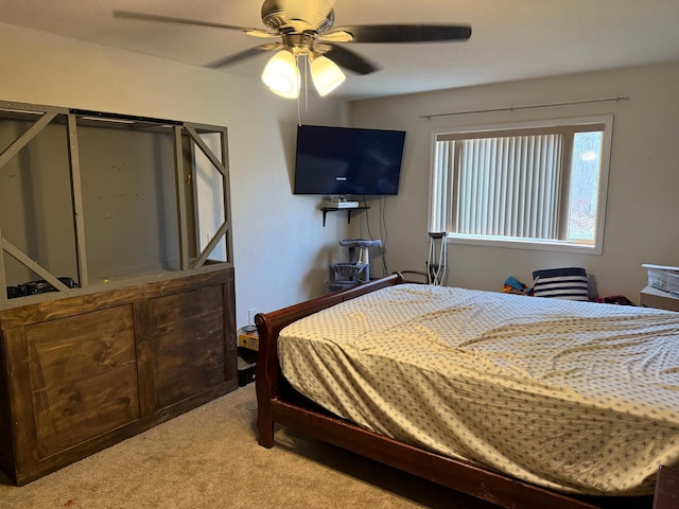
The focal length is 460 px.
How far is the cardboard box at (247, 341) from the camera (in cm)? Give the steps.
Edges: (237, 341), (258, 341)
Physical span ≈ 16.8 cm
Span in the image = 258 - 237 = 21 px
Depth = focal length × physical span / span in the image = 460 × 16.8 / 21 = 368.0 cm
